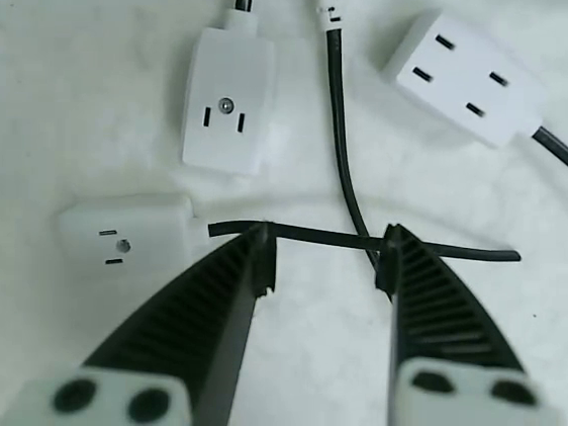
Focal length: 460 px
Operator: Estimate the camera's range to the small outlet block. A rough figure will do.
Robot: about 0.17 metres
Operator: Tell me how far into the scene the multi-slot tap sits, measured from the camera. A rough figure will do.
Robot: about 0.15 metres
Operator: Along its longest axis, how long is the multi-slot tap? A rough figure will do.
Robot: about 0.06 metres
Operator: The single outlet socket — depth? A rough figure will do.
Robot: about 0.16 metres
